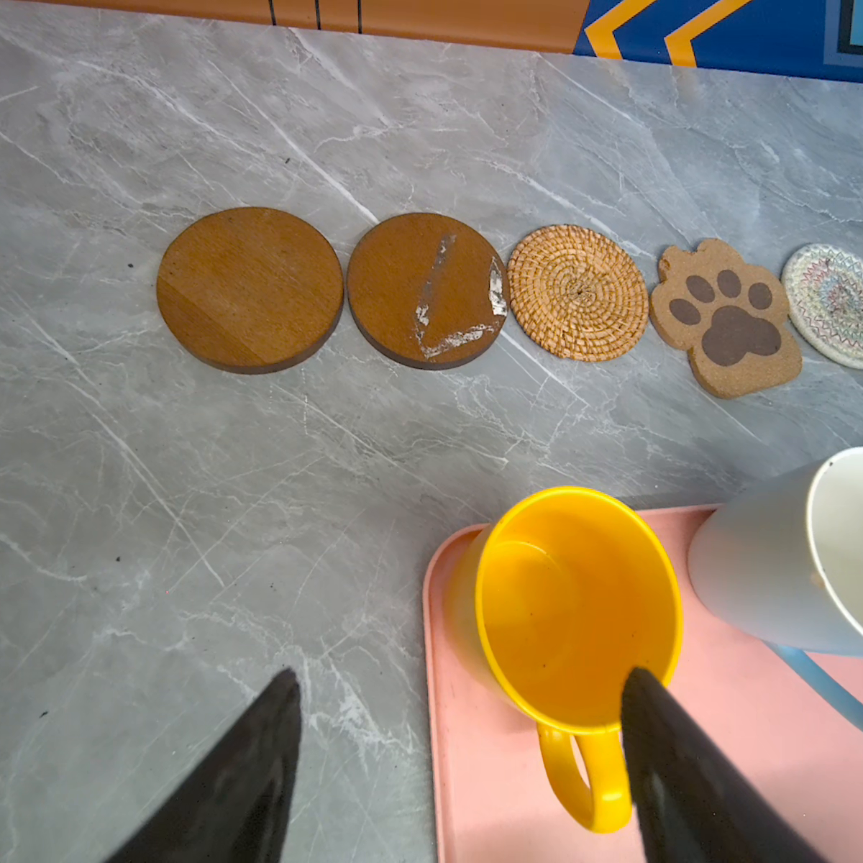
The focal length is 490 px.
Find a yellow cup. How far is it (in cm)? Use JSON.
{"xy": [560, 600], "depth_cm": 26.6}
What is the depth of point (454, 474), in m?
0.293
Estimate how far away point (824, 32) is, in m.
0.484
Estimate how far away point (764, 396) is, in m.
0.349
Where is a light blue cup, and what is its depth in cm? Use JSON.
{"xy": [862, 546], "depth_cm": 24.7}
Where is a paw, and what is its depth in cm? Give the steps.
Position in the image: (718, 303)
Endpoints: (702, 242), (740, 395)
Size in pixels = sqrt((740 - 702)^2 + (395 - 242)^2) = 158 px
Real size: about 12.0 cm
Distance = focal length * real size / size in pixels = 490 * 12.0 / 158 = 37.2 cm
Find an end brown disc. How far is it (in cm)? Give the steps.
Position in the image: (248, 282)
Endpoints: (157, 290), (343, 290)
Size in pixels = 343 - 157 = 186 px
Real size: about 10.8 cm
Distance = focal length * real size / size in pixels = 490 * 10.8 / 186 = 28.5 cm
